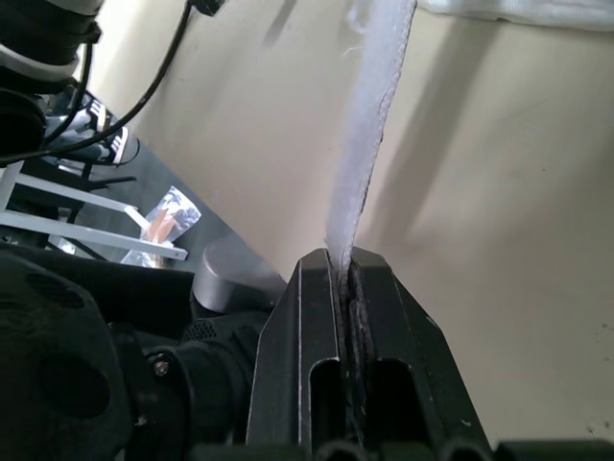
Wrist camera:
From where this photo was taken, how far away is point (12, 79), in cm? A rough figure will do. 24 centimeters
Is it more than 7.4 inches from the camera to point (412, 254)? no
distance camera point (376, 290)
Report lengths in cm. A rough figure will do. 8 centimeters
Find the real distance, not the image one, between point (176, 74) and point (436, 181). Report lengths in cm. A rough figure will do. 23 centimeters
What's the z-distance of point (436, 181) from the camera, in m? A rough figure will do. 0.12 meters
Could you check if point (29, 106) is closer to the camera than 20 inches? yes
